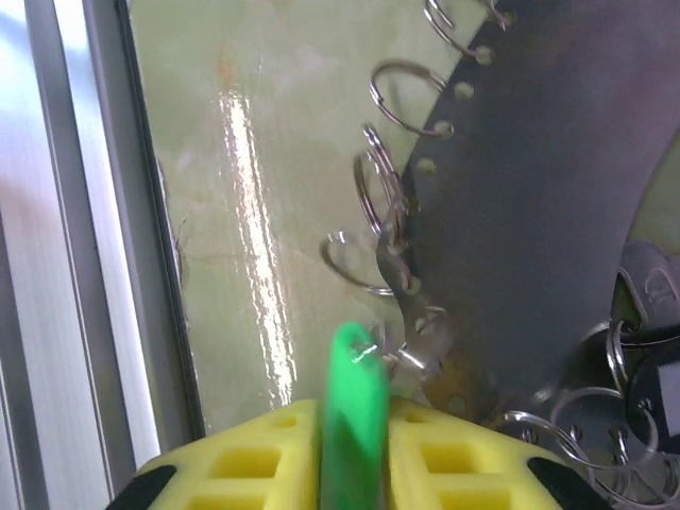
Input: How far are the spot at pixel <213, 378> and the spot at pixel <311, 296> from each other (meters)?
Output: 0.036 m.
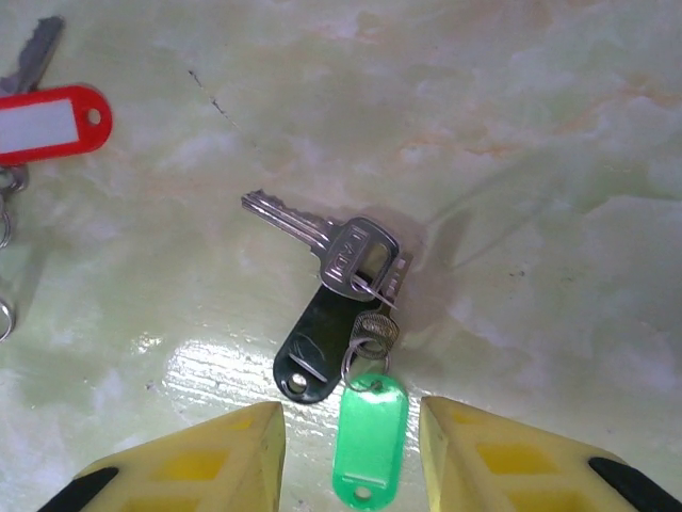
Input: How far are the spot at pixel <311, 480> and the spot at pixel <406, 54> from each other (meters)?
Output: 0.143 m.
